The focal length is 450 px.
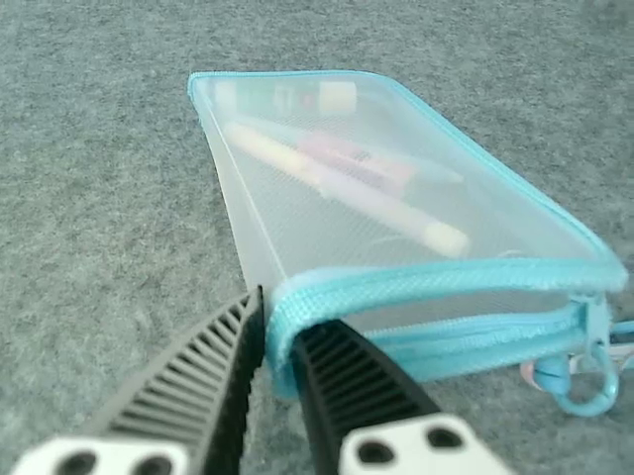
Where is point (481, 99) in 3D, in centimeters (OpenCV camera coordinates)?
(10.6, -9.0, 28.8)

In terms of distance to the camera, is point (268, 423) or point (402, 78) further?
point (402, 78)

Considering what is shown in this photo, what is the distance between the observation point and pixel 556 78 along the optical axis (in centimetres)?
29.9

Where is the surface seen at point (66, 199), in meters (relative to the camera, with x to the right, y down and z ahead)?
(-0.132, -0.021, 0.238)

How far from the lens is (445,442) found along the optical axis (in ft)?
0.252

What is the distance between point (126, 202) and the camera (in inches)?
9.38

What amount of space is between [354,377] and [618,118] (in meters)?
0.280

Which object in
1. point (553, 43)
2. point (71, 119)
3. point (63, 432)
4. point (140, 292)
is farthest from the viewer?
point (553, 43)

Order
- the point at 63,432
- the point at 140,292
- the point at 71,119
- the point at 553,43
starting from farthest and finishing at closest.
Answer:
the point at 553,43 > the point at 71,119 > the point at 140,292 > the point at 63,432

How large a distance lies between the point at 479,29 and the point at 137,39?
24.5 cm

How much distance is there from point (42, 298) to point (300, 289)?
15.5 centimetres

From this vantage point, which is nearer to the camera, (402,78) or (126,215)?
(126,215)

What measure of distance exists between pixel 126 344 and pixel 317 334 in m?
0.124

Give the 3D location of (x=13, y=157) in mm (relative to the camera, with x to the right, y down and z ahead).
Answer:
(-171, -46, 253)

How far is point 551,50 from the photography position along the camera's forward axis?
31.4 centimetres

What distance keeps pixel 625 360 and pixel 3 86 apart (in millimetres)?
379

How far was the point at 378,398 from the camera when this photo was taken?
8.7 cm

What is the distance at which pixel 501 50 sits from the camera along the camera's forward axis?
1.031 ft

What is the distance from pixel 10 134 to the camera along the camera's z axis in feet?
0.862

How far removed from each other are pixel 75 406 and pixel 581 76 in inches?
13.70

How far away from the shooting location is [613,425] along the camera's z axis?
18.4 centimetres

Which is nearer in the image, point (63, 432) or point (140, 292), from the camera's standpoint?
point (63, 432)

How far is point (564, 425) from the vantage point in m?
0.184
